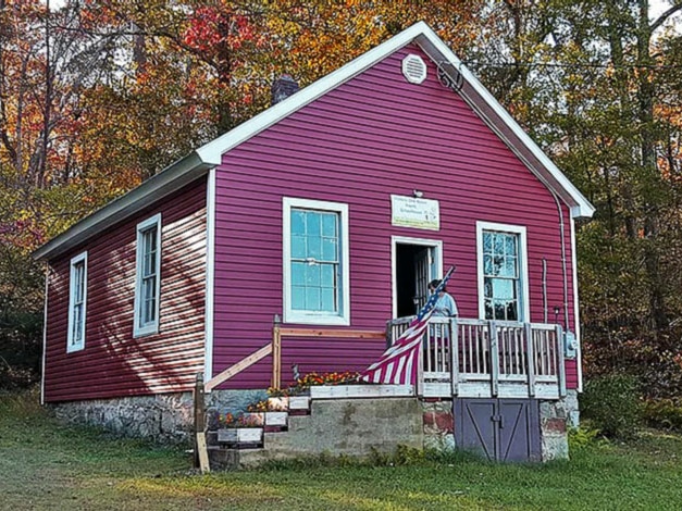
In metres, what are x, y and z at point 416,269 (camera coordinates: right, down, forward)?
(1.18, 0.21, 13.93)

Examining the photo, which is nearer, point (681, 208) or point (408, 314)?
point (408, 314)

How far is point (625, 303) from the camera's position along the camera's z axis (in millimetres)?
21186

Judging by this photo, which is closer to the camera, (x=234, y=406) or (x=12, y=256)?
(x=234, y=406)

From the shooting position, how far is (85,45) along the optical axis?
2909cm

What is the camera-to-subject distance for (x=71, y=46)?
29.3m

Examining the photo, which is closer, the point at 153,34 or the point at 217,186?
the point at 217,186

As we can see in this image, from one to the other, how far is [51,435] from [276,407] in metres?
5.64

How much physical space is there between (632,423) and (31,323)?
14.5 m

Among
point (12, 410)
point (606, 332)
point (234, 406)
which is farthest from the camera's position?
point (606, 332)

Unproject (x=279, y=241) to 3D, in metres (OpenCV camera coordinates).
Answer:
(-0.86, -0.19, 12.32)

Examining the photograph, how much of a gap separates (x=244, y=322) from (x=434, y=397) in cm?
276

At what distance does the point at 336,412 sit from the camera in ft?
33.8

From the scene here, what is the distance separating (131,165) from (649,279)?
14.1 m

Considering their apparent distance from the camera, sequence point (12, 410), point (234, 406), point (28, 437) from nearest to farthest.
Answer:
1. point (234, 406)
2. point (28, 437)
3. point (12, 410)

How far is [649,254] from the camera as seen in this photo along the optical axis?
2130cm

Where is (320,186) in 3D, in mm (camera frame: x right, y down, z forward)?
(-300, -1002, 12835)

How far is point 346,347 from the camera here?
12.7 m

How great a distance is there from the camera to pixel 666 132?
21581mm

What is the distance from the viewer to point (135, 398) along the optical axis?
13666mm

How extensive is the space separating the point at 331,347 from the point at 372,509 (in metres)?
4.93

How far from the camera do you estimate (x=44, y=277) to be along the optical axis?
2301cm

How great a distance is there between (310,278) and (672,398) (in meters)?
10.7
